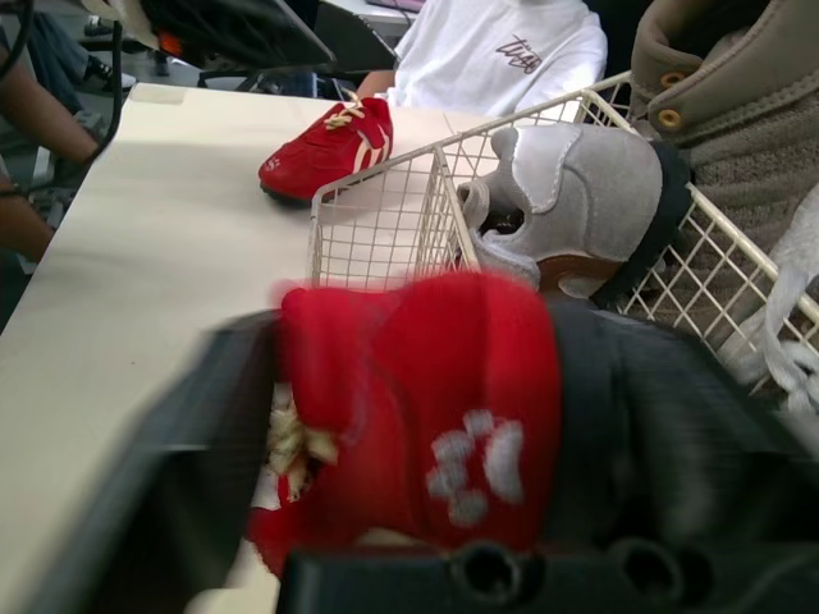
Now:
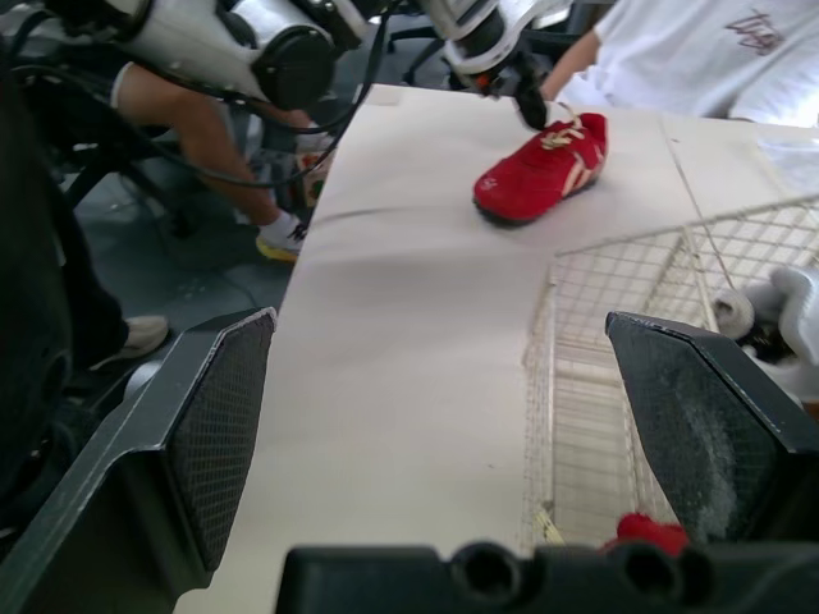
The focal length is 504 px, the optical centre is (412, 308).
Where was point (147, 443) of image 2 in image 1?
on the gripper
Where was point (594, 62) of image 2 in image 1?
[393, 84]
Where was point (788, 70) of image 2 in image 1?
[548, 84]
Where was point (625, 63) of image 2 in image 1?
[419, 84]
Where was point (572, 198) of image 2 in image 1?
[365, 182]
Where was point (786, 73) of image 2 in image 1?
[546, 86]
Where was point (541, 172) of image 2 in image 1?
[327, 150]
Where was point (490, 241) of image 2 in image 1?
[281, 220]
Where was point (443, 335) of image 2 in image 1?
[226, 311]
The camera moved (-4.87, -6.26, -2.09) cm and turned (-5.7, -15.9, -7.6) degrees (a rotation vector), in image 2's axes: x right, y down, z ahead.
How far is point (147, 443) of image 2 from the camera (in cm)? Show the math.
In image 1: it moves with the camera, so can't triangulate
Estimated depth ≈ 5.8 cm
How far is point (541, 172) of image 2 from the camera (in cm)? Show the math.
In image 1: (327, 150)
Lens distortion: small
Without the rotation = (327, 150) rotated by (5.7, 15.9, 7.6) degrees = (493, 92)
Shift in y = 92 - 172 = -80 px
Pixels from centre = 92 - 308 = -216 px
Depth = (focal length × move down - pixels from centre × move ahead) / shift = (504 × (-6.26) - (-216) × (-2.09)) / (-80) = (-3155.04 - 451.44) / (-80) = -3606.48 / (-80) = 45.1 cm
